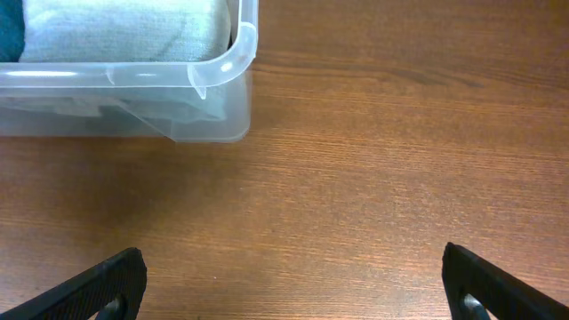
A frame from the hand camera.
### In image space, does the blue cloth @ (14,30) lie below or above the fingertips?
Above.

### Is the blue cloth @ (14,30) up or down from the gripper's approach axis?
Up.

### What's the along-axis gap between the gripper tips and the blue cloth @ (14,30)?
About 148 millimeters.

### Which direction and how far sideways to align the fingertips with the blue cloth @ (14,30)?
189 millimeters left.

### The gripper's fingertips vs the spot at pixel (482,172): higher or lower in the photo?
Lower.

